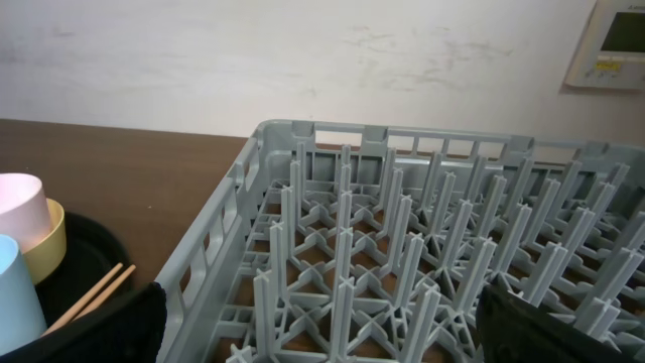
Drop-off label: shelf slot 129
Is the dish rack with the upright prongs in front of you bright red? No, the rack with the upright prongs is grey.
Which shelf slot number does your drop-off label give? Slot 129
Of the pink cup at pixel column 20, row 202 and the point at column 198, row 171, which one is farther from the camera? the point at column 198, row 171
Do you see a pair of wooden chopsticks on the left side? Yes, on the left.
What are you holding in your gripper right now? I don't appear to be holding anything; my gripper looks open and empty.
